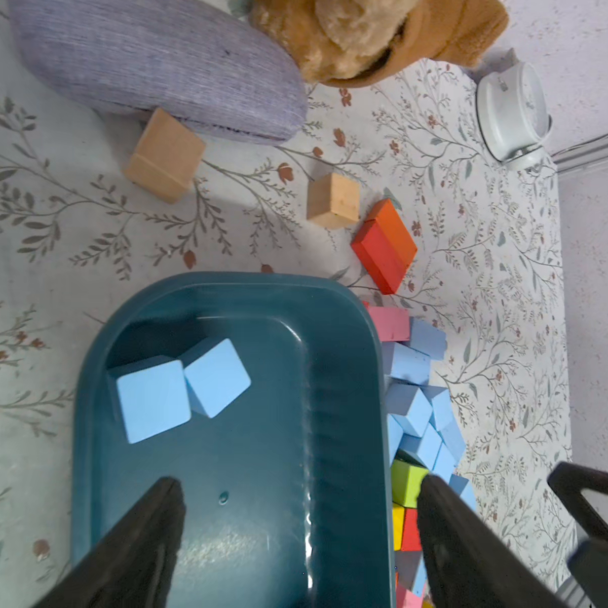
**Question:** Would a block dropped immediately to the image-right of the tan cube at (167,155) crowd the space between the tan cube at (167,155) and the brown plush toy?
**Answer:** yes

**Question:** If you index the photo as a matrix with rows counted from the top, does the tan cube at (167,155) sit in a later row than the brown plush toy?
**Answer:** yes

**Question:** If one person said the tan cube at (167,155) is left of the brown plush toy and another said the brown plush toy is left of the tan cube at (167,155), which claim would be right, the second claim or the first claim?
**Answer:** the first claim

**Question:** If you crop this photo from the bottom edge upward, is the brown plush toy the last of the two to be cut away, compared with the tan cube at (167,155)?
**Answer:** yes

